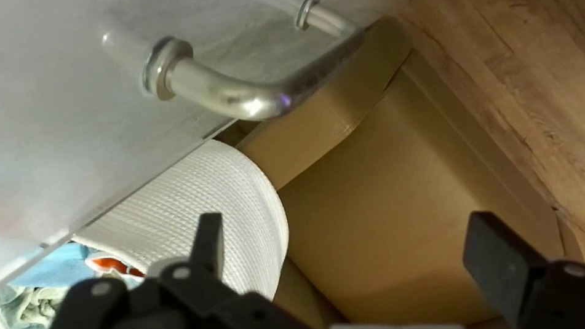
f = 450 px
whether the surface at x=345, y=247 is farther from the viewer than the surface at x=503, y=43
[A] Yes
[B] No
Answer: B
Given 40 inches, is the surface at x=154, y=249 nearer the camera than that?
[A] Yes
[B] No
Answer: A
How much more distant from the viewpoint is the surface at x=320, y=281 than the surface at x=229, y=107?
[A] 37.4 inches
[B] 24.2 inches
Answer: A
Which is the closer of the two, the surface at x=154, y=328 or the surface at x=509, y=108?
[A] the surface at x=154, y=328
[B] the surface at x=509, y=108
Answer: A
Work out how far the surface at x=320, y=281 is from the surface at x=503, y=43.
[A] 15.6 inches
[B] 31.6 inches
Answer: B
